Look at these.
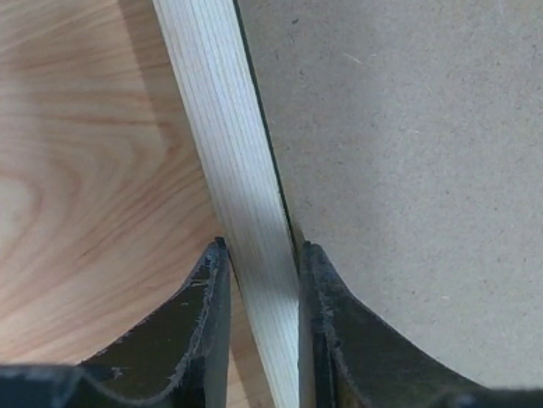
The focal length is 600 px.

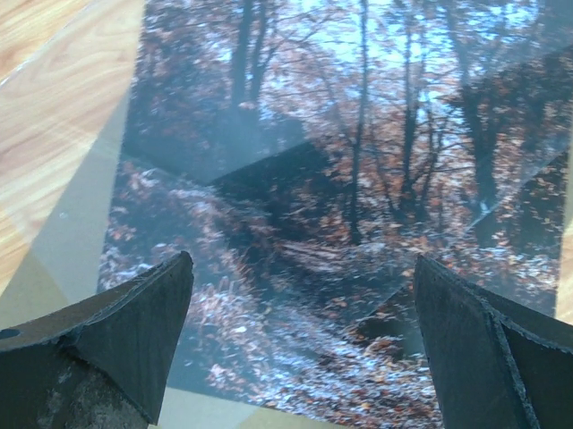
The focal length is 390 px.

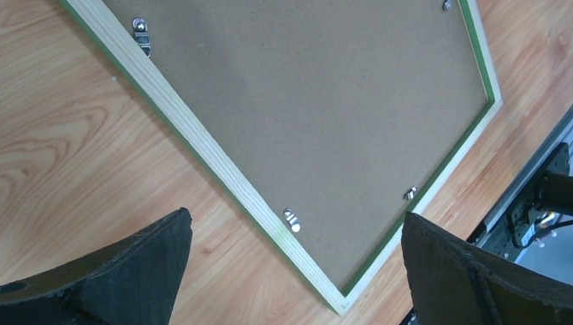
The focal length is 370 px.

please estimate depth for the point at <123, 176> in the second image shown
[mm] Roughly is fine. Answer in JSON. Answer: {"answer_mm": 282}
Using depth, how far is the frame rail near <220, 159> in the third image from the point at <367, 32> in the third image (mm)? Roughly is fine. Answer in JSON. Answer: {"answer_mm": 177}
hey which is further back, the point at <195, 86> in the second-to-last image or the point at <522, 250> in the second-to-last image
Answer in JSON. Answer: {"answer": "point at <195, 86> in the second-to-last image"}
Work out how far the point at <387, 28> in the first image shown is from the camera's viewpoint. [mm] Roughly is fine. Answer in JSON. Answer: {"answer_mm": 138}
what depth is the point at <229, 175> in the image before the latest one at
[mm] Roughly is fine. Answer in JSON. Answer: {"answer_mm": 268}
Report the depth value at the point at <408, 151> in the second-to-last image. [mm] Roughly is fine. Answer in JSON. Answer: {"answer_mm": 250}
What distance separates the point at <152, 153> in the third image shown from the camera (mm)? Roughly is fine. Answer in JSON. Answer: {"answer_mm": 256}
